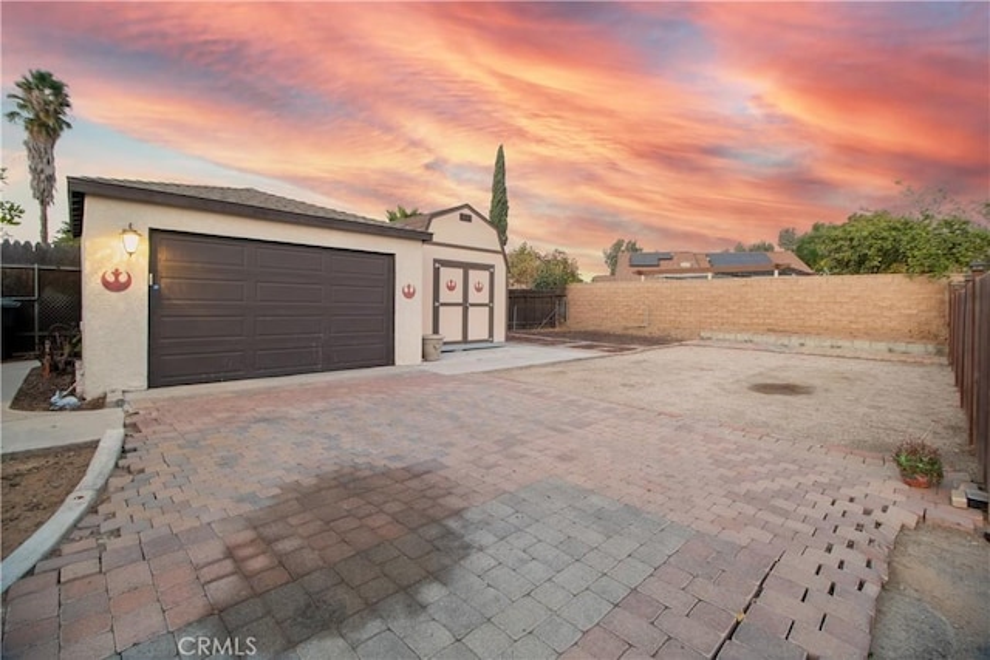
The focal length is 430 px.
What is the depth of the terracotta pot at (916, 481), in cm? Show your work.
Edge pixels: (901, 479), (931, 483)
Actual span ≈ 24.7 cm
Apparent span = √((931 − 901)² + (483 − 479)²) = 30 px
Depth = focal length × actual span / apparent span = 430 × 24.7 / 30 = 354.0 cm
